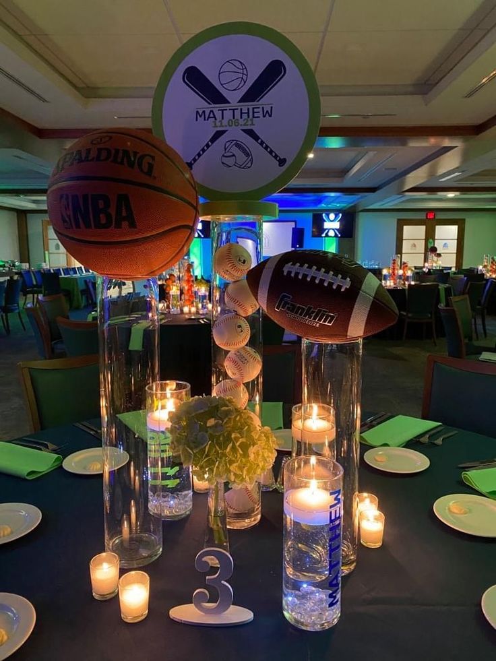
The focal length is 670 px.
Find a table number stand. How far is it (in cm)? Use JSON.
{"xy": [202, 595], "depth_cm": 96.1}
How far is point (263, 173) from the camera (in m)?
1.34
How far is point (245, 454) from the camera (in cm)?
98.9
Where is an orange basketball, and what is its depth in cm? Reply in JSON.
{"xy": [122, 203], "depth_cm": 105.9}
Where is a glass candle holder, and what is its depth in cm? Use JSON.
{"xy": [312, 542], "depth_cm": 95.6}
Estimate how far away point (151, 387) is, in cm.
118.8
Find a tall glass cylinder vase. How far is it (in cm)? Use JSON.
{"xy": [128, 416], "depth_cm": 118.2}
